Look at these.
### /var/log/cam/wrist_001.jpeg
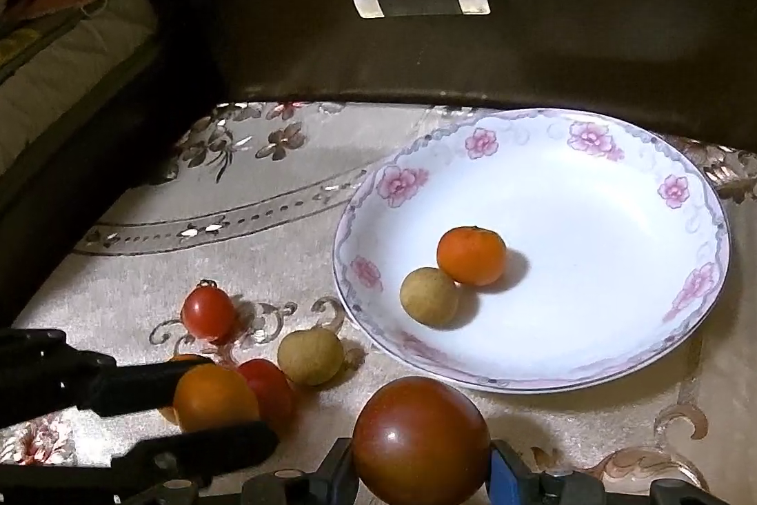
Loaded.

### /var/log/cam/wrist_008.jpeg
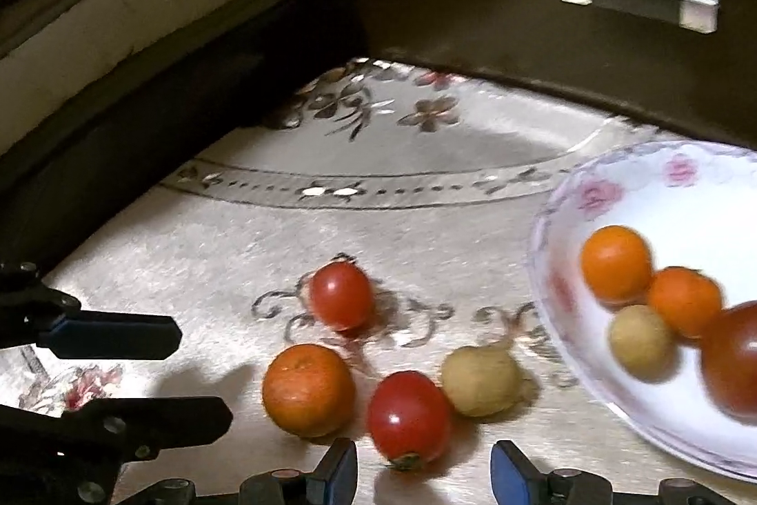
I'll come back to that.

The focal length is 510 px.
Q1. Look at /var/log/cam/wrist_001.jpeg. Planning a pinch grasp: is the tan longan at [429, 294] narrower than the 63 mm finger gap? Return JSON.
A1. {"estimate": true}

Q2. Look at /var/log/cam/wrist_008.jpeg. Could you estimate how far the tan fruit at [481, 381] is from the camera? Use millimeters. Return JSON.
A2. {"estimate_mm": 174}

